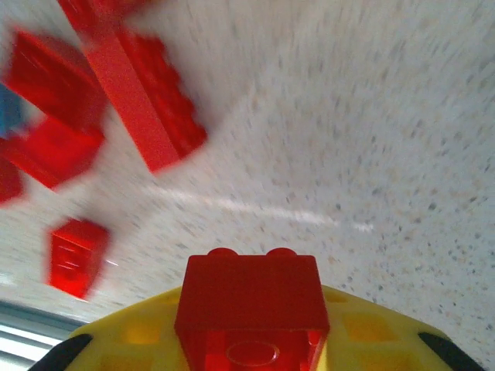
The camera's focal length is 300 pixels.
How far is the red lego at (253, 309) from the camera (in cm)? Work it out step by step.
Real size ≈ 3.1 cm
Opposite edges: (178, 309), (326, 309)
Size in the image = 326 − 178 = 148 px
Depth = focal length × real size / size in the image = 300 × 3.1 / 148 = 6.3 cm
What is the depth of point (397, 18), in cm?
12.8
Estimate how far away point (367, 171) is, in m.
0.155
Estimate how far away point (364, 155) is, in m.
0.152
